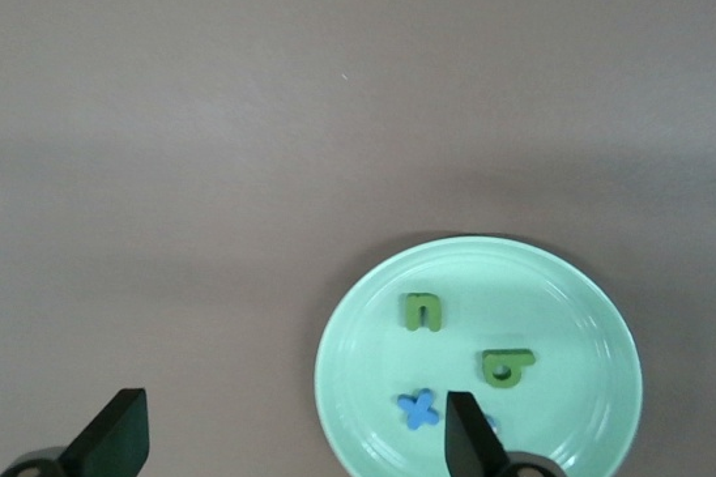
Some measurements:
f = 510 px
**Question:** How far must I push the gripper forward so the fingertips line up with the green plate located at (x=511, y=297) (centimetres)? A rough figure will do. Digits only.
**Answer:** 16

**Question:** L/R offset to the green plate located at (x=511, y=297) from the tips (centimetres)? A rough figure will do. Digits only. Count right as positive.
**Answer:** +13

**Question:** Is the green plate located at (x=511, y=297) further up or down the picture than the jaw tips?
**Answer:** up

